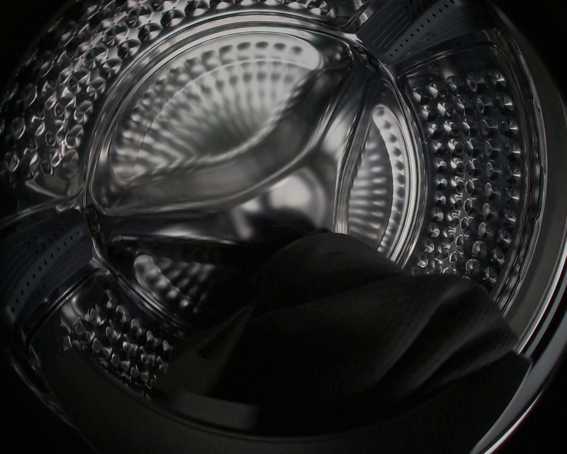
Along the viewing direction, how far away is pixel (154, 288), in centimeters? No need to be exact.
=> 16 cm.
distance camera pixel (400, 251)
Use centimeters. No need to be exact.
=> 22 cm.
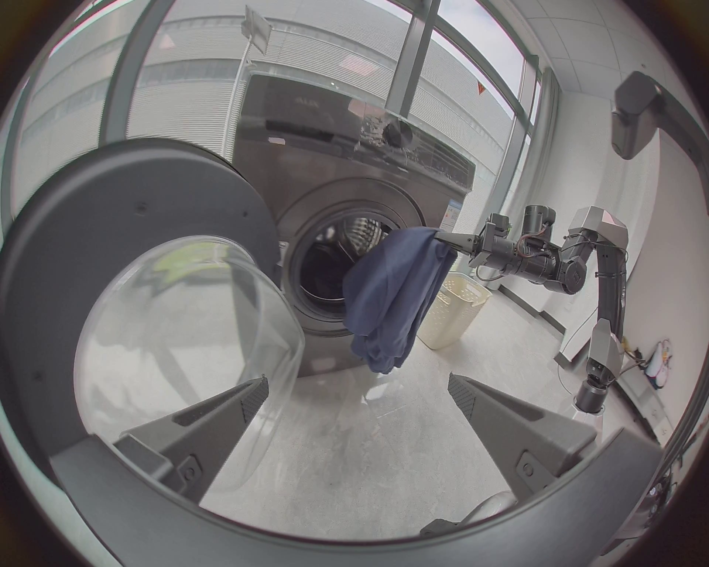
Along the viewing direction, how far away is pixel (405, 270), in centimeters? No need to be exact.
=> 34 cm.
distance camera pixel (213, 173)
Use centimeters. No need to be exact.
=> 13 cm.
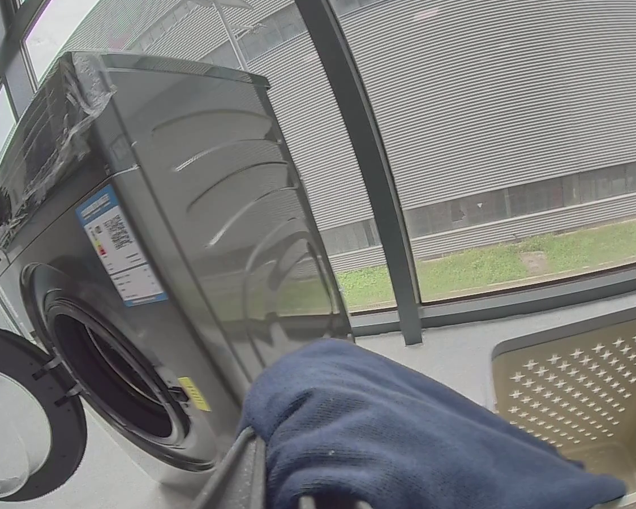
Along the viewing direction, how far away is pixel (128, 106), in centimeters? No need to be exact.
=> 21 cm.
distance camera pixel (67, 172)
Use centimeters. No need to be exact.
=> 20 cm.
